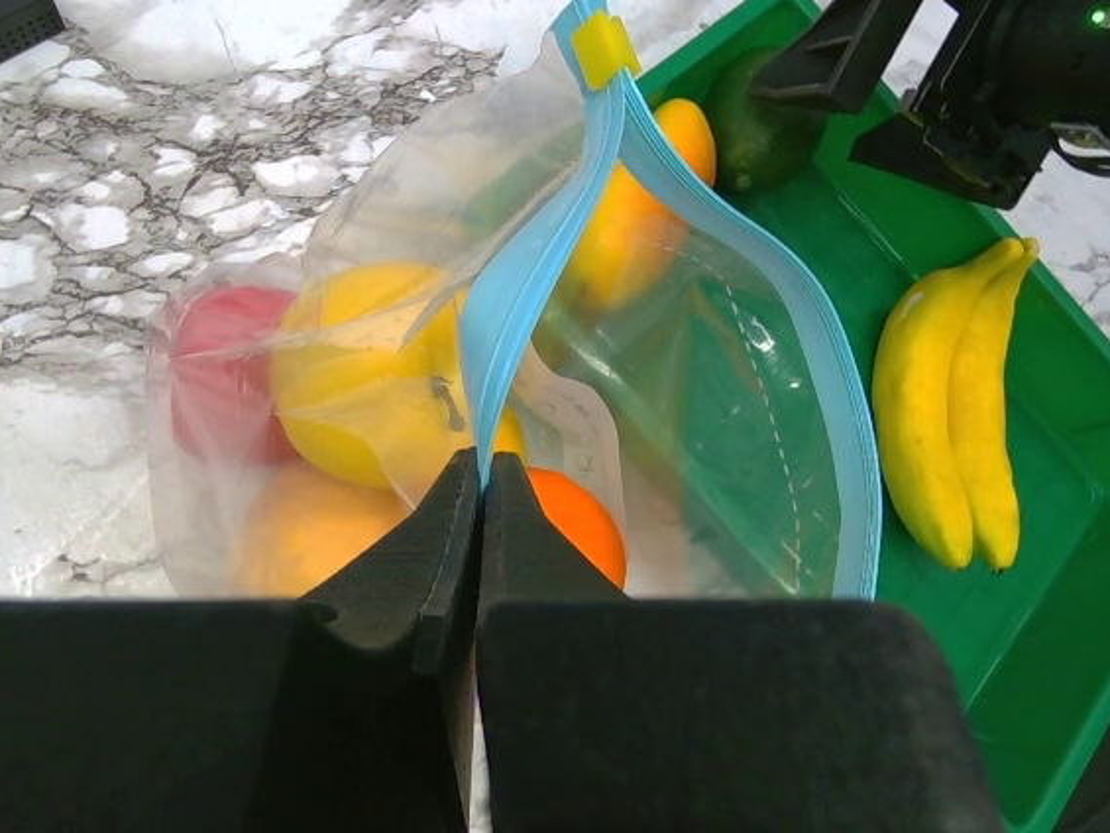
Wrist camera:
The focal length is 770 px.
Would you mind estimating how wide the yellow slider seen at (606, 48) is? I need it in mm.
11
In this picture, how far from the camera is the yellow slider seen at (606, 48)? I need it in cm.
16.0
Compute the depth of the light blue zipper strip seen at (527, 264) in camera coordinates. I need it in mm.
131
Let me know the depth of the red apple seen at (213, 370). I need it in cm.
32.1
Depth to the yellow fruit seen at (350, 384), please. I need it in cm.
24.1
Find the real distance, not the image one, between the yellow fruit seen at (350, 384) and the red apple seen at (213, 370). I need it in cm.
11.0
